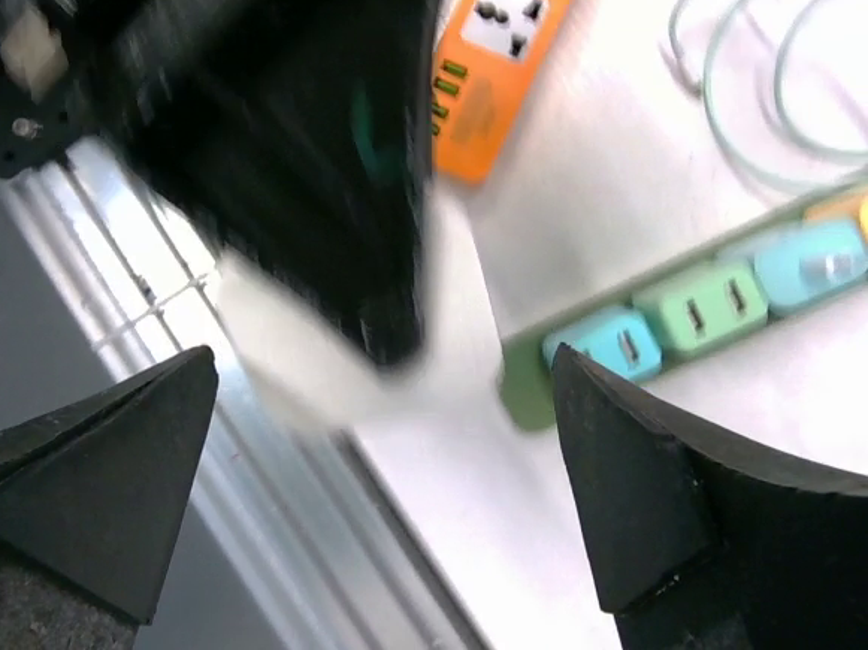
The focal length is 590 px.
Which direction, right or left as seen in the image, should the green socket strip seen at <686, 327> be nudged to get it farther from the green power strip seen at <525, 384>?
Right.
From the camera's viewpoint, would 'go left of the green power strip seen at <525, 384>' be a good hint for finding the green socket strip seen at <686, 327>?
No.
